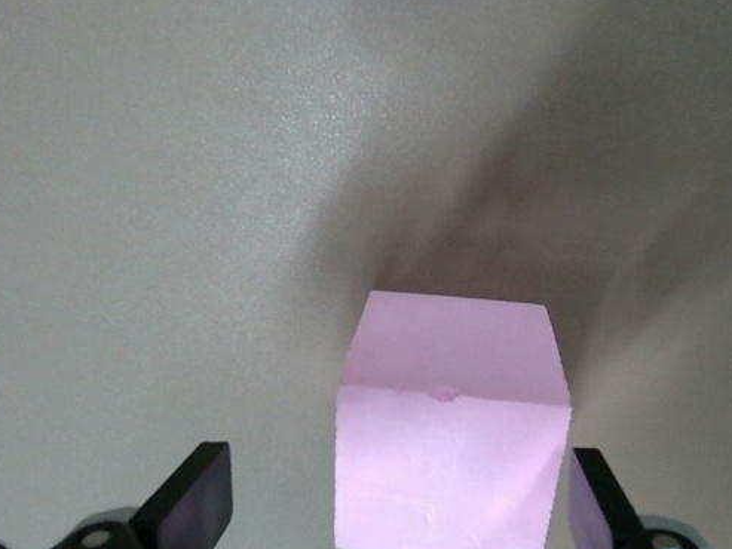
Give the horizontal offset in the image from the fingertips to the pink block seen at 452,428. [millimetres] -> right 14
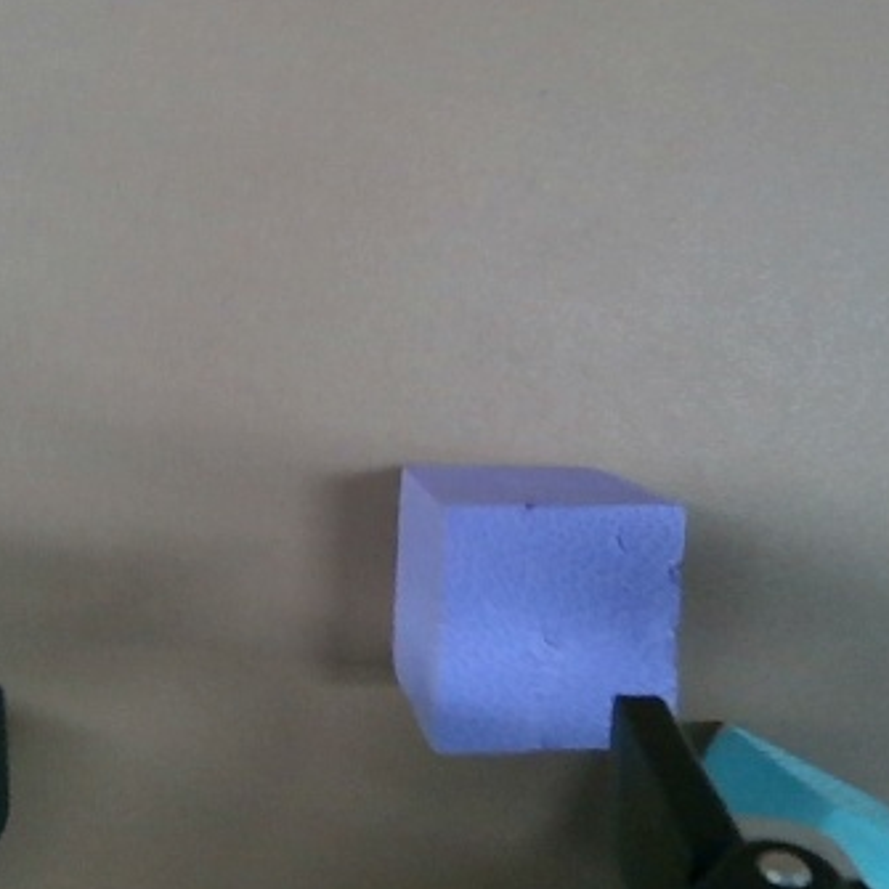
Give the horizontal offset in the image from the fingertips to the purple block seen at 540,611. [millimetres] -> right 47
